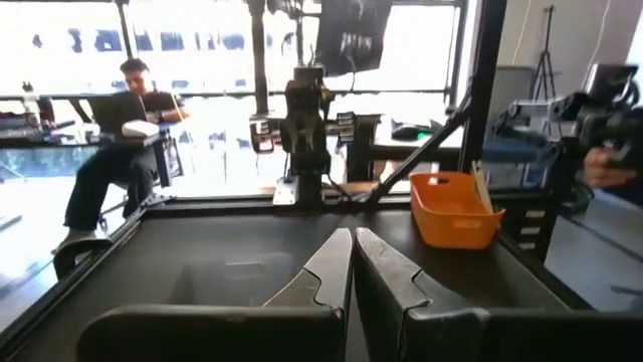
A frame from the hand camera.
Q: Find the distance between the point at column 503, row 80 and the camera. (Unit: feet)
A: 8.4ft.
Q: distance from camera to the point at column 610, row 37, in feet?
A: 8.9ft.
Q: Could you work out the distance between the point at column 101, row 162 and the point at column 156, row 97, in feet?
A: 1.9ft.
Q: Which is at a greater distance from the camera, the point at column 156, row 97 or the point at column 145, row 138?
A: The point at column 156, row 97.
Q: What's the z-distance of the point at column 101, row 162 from the camera, in feet?
A: 7.2ft.
Q: Who is nearer to the camera, the point at column 215, row 103 or the point at column 298, row 151?
A: The point at column 298, row 151.
Q: The point at column 610, row 37 to the point at column 215, row 103, how far, in feet?
A: 11.2ft.
